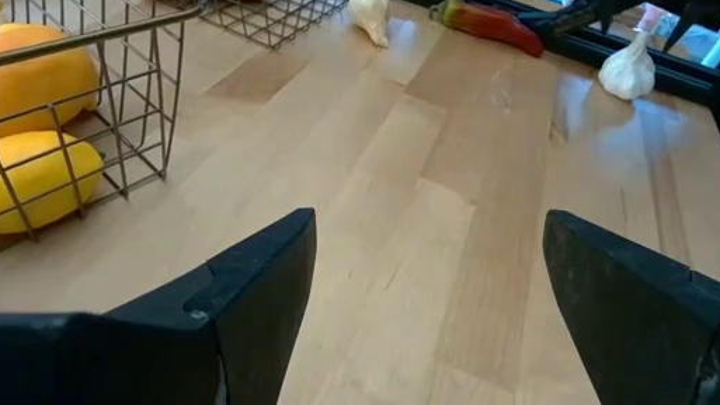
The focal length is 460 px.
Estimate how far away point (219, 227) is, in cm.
28.6
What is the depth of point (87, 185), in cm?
26.2
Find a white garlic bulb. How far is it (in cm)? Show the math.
Position in the image: (369, 0)
Edge pixels: (352, 16), (389, 16)
Span in pixels = 389 - 352 = 37 px
Real span ≈ 4.0 cm
Depth = focal length * real span / span in pixels = 460 * 4.0 / 37 = 49.7 cm
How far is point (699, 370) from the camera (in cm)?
6.0
